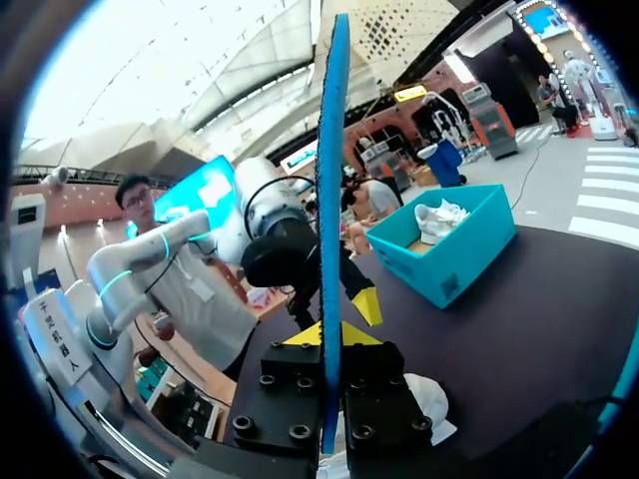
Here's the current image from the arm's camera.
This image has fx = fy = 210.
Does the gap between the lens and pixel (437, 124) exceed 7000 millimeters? no
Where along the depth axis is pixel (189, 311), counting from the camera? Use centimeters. 69.0 centimeters
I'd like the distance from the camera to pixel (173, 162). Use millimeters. 3971 millimeters
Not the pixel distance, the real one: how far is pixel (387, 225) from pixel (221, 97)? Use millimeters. 5684 millimeters
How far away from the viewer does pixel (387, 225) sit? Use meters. 0.707 meters
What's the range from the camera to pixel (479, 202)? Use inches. 18.1 inches
